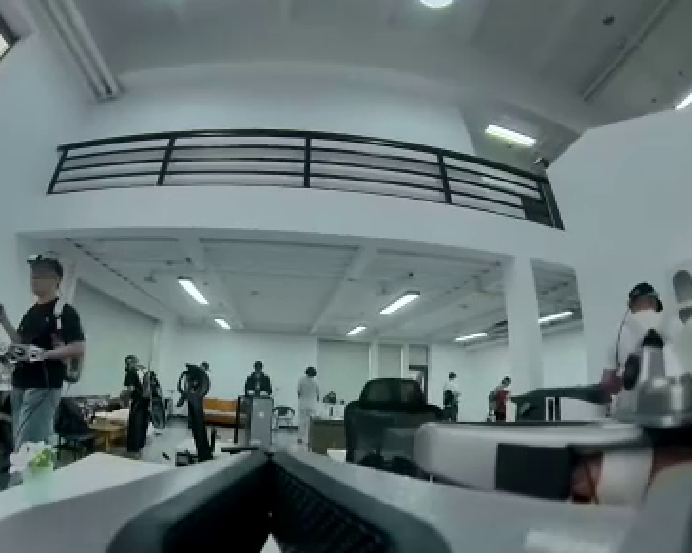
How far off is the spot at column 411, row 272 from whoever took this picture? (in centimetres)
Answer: 400.2 cm.
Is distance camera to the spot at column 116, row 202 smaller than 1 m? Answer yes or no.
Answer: No.
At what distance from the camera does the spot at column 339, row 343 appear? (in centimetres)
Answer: 562.0 cm.
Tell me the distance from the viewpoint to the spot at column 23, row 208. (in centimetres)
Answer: 183.9 cm.
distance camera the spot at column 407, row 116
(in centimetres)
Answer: 360.8 cm.
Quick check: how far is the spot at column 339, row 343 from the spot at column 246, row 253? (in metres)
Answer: 3.013 m.
